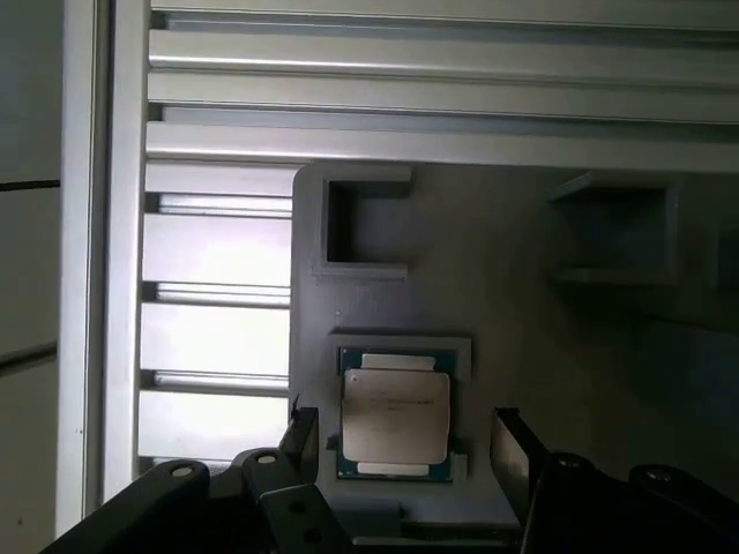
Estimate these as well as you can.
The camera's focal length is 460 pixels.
Input: Taking depth into account, what's the distance between the cpu seen at (x=395, y=414) and the surface at (x=505, y=218)?
Output: approx. 9.3 cm
Input: Work out how far the grey fixture seen at (x=519, y=289) is from the surface at (x=211, y=43).
Output: approx. 17.0 cm
Input: Measure the straight-line distance from the surface at (x=498, y=231) to the surface at (x=303, y=193).
Output: approx. 8.4 cm
